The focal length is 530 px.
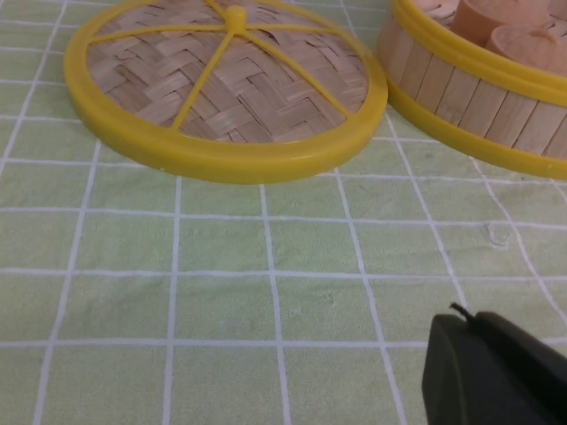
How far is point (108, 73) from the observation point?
33.3 centimetres

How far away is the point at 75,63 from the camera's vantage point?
1.117 ft

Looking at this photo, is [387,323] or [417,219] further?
[417,219]

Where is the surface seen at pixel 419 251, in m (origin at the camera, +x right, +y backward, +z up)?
(0.074, -0.296, -0.022)

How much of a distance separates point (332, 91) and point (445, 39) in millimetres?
78

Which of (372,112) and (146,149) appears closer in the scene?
(146,149)

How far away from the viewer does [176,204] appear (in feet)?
0.955

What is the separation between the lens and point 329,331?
249 millimetres

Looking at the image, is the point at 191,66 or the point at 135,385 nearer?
the point at 135,385

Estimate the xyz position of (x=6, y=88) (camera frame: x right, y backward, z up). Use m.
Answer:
(-0.180, -0.341, 0.080)

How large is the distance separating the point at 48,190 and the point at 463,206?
24.0 centimetres

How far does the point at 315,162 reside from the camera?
0.322 m

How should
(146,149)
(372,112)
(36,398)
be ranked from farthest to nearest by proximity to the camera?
(372,112) → (146,149) → (36,398)

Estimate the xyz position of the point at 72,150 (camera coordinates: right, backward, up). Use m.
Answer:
(-0.124, -0.309, 0.037)

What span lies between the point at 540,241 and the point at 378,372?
144mm

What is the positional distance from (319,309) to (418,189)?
0.388 ft

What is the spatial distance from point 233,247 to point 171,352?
68 mm

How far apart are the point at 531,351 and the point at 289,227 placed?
0.198 m

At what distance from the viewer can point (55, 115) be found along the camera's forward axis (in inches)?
12.99

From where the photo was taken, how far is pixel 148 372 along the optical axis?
21.9 centimetres

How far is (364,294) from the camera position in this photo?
268 mm

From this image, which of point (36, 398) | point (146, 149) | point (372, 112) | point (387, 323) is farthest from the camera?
point (372, 112)

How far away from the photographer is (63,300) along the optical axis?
23.7 cm
